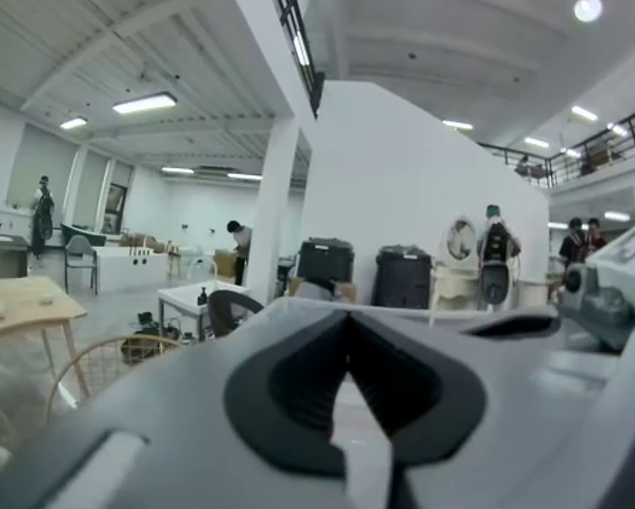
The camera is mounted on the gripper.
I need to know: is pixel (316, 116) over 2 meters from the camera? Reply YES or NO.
YES

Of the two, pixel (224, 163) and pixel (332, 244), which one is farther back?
Pixel (224, 163), I'd say.

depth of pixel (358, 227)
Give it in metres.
I'd estimate 2.86 meters.

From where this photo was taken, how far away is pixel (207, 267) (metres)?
Looks like 5.43 meters.

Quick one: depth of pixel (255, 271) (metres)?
2.17 meters.

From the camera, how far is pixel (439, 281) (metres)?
About 2.43 meters from the camera.

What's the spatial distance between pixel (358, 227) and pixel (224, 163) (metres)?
I'd say 3.76 meters.

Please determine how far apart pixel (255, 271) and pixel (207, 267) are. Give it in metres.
Estimated: 3.96 meters.

